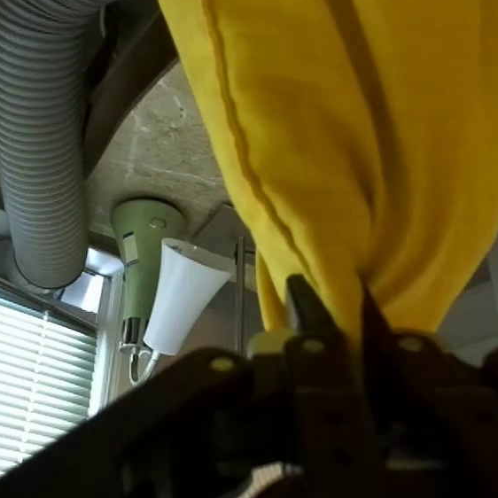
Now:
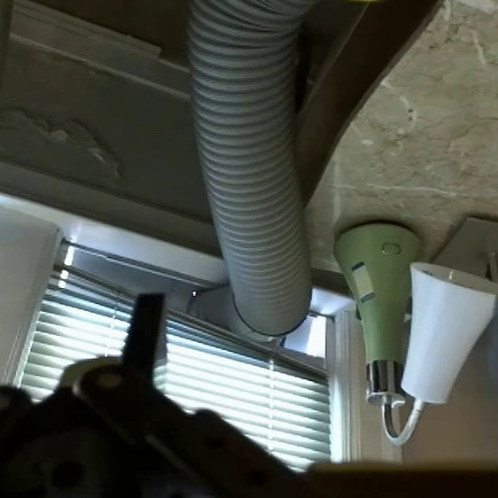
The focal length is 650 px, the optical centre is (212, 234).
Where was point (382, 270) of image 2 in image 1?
[147, 241]
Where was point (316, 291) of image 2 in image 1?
[95, 252]
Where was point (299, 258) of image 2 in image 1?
[77, 221]
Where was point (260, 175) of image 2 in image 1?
[45, 145]
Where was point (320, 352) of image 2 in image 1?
[93, 307]
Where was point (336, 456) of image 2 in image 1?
[94, 400]
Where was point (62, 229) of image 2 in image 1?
out of view
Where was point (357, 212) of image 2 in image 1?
[133, 187]
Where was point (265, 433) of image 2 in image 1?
[31, 377]
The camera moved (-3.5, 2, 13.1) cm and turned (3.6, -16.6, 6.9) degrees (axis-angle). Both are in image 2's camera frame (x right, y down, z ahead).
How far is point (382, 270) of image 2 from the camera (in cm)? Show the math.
Same point in image 1: (147, 241)
Lens distortion: small
With the camera's turn undone = (147, 241) rotated by (-3.6, 16.6, -6.9) degrees = (341, 279)
Parallax in x = 341 - 382 = -41 px
Pixels from centre = 341 - 212 = 129 px
Depth = (focal length * move right - pixels from centre * move ahead) / parallax = (650 * (-3.5) - 129 * 13.1) / (-41) = (-2275 - 1689.9) / (-41) = -3964.9 / (-41) = 96.7 cm
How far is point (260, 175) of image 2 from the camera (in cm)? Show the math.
Same point in image 1: (45, 145)
Lens distortion: small
With the camera's turn undone = (45, 145) rotated by (-3.6, 16.6, -6.9) degrees = (230, 197)
Parallax in x = 230 - 260 = -30 px
Pixels from centre = 230 - 212 = 18 px
Depth = (focal length * move right - pixels from centre * move ahead) / parallax = (650 * (-3.5) - 18 * 13.1) / (-30) = (-2275 - 235.8) / (-30) = -2510.8 / (-30) = 83.7 cm
